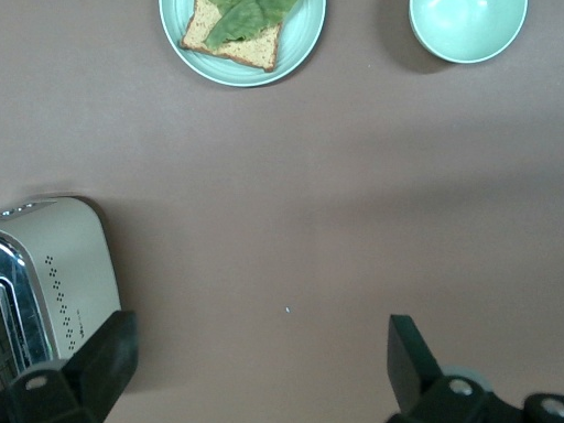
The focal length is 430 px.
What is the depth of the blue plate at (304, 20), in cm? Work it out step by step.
True size ≈ 20.1 cm
Opposite edges: (159, 0), (325, 0)
Size in the image = 325 - 159 = 166 px
Depth = focal length × true size / size in the image = 430 × 20.1 / 166 = 52.1 cm
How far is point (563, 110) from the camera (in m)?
0.556
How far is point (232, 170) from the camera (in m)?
0.559
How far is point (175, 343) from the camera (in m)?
0.590
